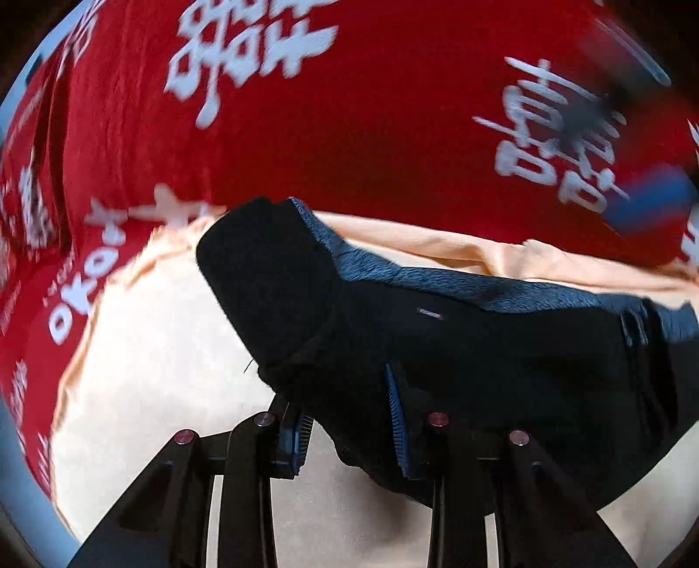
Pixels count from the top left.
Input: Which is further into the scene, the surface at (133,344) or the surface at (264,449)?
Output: the surface at (133,344)
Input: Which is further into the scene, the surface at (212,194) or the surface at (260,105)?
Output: the surface at (212,194)
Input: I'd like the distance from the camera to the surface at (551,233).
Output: 23.0cm
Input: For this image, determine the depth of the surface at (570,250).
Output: 23.9cm
